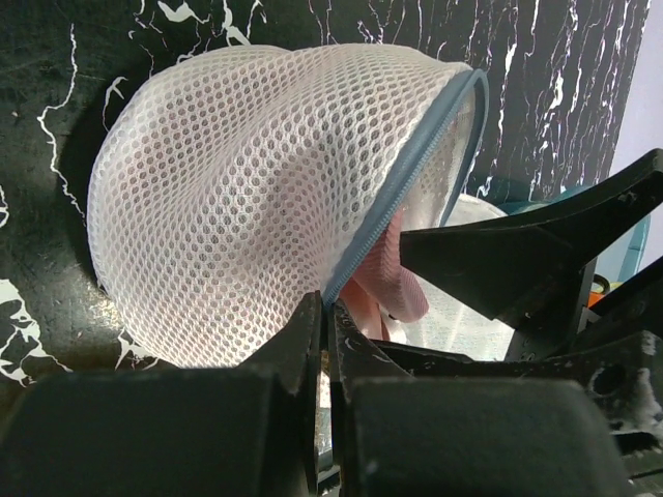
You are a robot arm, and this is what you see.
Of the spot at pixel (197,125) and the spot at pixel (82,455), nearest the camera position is the spot at pixel (82,455).
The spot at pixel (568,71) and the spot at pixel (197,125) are 0.49 metres apart.
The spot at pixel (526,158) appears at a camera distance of 0.46 metres.
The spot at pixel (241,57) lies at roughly 0.16 metres from the camera.
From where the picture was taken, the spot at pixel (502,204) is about 0.44 metres away.
